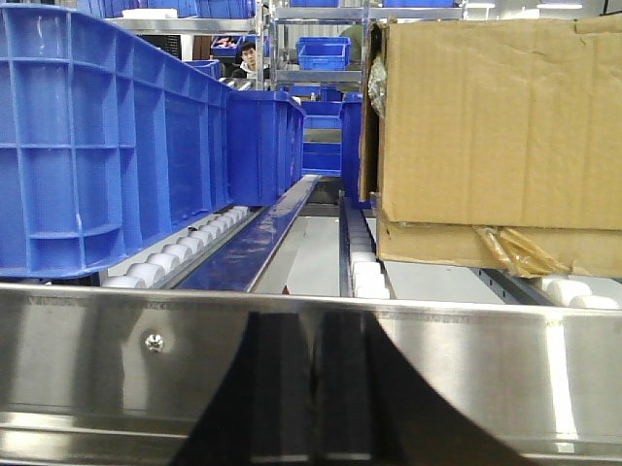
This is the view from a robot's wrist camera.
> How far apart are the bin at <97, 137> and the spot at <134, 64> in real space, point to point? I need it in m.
0.077
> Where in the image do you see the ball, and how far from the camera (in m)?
Ball not visible.
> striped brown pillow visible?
No.
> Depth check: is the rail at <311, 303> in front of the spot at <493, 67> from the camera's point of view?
Yes.
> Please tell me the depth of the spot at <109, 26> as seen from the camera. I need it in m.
0.328
